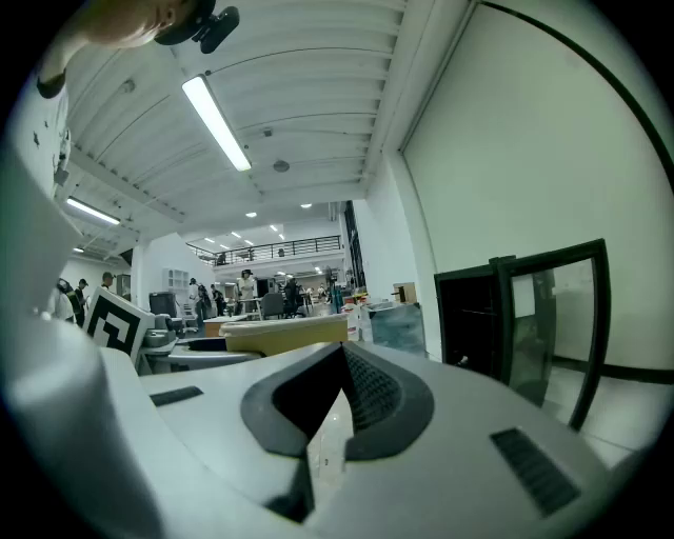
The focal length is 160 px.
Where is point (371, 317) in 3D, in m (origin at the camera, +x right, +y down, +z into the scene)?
(0.280, 0.482, 1.384)

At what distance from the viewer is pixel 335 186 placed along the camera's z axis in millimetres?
2676

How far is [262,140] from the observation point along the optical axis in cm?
153.1

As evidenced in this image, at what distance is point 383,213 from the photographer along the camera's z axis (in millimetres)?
2076

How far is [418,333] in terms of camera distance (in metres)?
1.37

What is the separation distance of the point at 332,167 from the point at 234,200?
185.9 centimetres

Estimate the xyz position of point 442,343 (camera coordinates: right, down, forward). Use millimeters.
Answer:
(488, 380, 636)

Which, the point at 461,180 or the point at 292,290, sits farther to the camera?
the point at 292,290

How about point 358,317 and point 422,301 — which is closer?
point 422,301

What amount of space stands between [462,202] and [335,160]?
73.23 inches

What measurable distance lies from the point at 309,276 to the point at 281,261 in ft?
3.13

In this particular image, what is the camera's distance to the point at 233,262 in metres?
4.22

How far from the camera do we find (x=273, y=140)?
1.58 metres

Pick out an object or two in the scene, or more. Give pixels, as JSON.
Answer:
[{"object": "open door", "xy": [553, 327]}]

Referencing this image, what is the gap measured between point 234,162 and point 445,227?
223.6 cm

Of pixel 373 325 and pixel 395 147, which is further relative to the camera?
pixel 395 147

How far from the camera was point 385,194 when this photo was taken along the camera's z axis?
1899 millimetres

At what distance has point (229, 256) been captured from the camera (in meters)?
4.26
